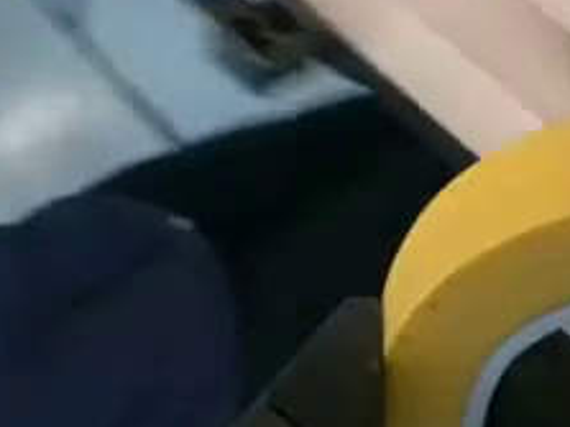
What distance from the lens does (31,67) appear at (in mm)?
3175

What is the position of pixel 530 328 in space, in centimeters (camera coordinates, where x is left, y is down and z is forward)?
(-2.5, 1.2, 8.3)

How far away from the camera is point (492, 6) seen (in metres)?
0.358

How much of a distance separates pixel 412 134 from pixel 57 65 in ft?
9.021

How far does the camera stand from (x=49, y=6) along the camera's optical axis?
2802 mm

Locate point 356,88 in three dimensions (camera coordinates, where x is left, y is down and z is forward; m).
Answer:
(-0.040, -0.069, 0.454)

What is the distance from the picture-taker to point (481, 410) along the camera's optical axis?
0.088 metres

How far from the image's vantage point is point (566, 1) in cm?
32.8

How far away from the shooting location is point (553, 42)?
0.344 metres

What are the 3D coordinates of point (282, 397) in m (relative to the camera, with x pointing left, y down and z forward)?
(0.000, 0.017, 0.076)

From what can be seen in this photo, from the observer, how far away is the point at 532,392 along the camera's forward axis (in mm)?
76

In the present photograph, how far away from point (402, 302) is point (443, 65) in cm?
32.8

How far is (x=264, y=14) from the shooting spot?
0.442m

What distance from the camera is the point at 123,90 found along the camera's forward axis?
2.683m
